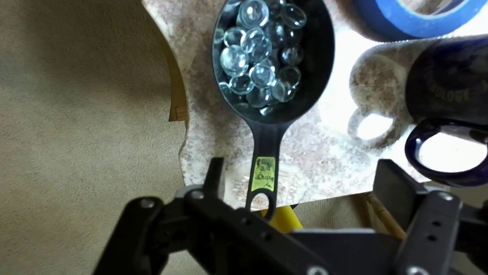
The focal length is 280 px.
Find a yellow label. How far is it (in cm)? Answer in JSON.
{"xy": [263, 178], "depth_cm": 20.1}
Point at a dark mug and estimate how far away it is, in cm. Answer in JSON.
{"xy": [446, 91], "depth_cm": 20.1}
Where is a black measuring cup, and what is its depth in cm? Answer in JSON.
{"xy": [268, 125], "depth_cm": 19.0}
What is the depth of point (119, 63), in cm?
70.8
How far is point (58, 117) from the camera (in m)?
0.72
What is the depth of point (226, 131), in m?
0.23
